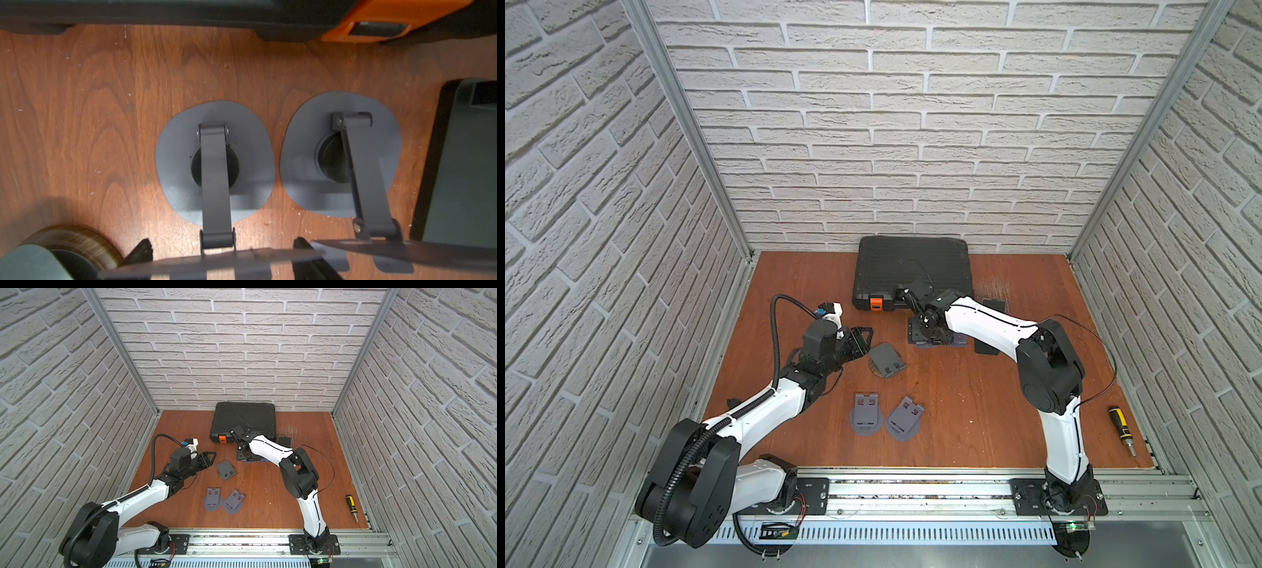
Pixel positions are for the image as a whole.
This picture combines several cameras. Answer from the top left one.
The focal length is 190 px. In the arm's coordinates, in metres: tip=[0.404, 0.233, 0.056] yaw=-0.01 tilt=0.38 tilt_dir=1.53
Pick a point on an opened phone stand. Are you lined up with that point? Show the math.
Opened phone stand: pixel (214, 164)
Spot straight below the gripper: (224, 249)
Error right in the picture ≈ -0.006 m
Error up in the picture ≈ 0.037 m
Picture right, in the arm's axes = (cos(yaw), sin(yaw)) = (cos(-0.01), sin(-0.01)) = (1.000, -0.010)
Picture up, in the arm's axes = (-sin(yaw), cos(yaw)) = (0.010, 1.000)
Move = error right × picture right + error up × picture up = -0.006 × (1.000, -0.010) + 0.037 × (0.010, 1.000) = (-0.006, 0.037) m
Goal = tip + move = (0.404, 0.233) + (-0.006, 0.037) = (0.398, 0.270) m
Distance to move = √((-0.006)² + 0.037²) = 0.037 m
Lined up (within 0.02 m)? 0.037 ≥ 0.02, so no
